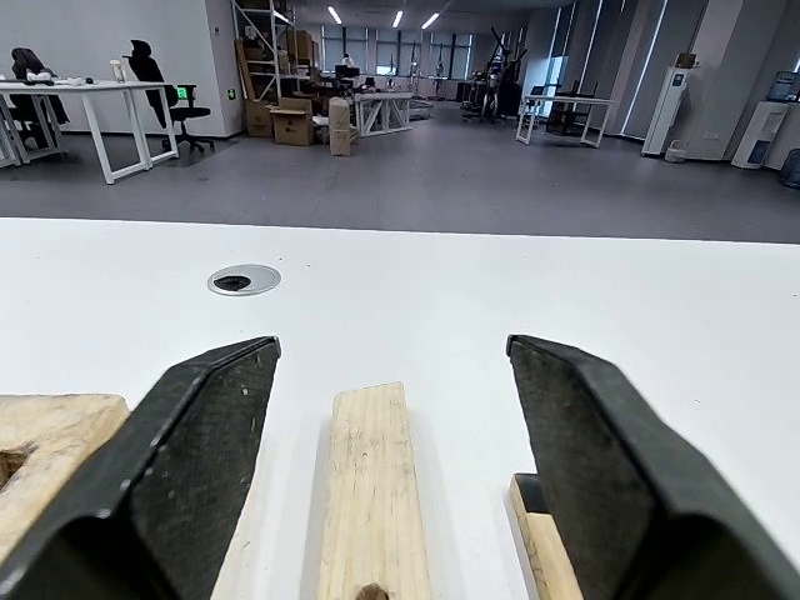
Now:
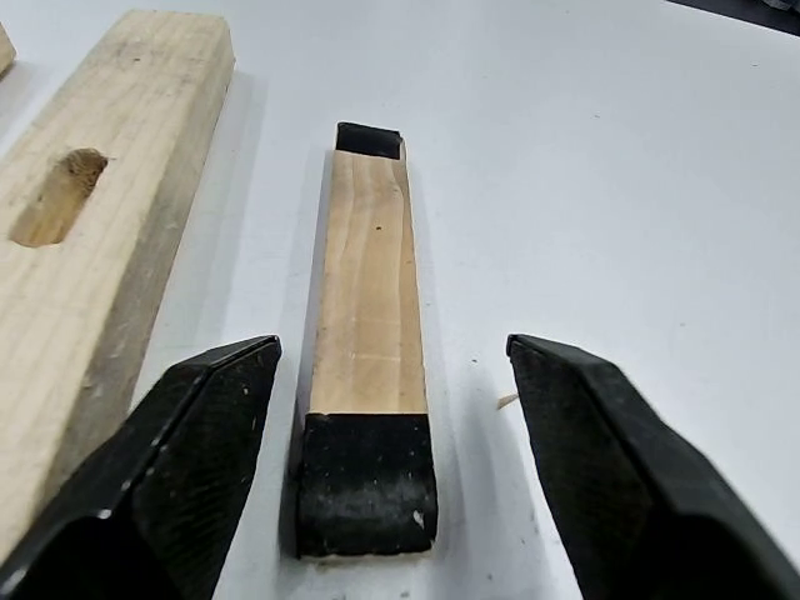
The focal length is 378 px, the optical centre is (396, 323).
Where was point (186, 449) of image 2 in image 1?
on the gripper
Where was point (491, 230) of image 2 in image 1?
hidden
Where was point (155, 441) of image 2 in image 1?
on the gripper
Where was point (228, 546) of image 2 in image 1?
on the gripper
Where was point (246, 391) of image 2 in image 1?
on the gripper
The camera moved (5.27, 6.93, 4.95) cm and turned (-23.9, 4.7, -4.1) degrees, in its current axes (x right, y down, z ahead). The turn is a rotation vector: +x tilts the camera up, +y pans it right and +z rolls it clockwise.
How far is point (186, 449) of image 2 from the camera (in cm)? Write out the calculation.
Match in image 1: it moves with the camera, so can't triangulate
Estimated depth ~ 6.1 cm
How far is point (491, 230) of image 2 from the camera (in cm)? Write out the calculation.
Match in image 1: hidden, so can't triangulate
Estimated depth ~ 14.5 cm
